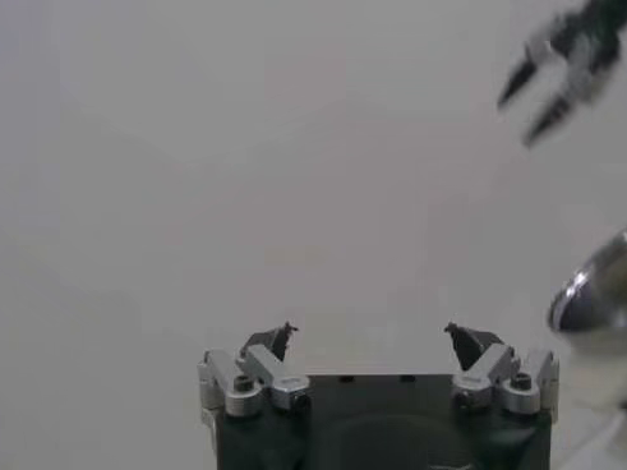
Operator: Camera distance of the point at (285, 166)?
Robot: about 64.9 cm
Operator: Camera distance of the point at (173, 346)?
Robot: about 64.7 cm
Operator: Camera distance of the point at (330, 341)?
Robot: about 62.6 cm
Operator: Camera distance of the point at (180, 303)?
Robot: about 65.0 cm
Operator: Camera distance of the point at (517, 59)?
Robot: about 61.9 cm
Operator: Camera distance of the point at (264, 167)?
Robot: about 65.1 cm
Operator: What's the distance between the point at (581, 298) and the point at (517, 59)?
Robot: about 40.1 cm
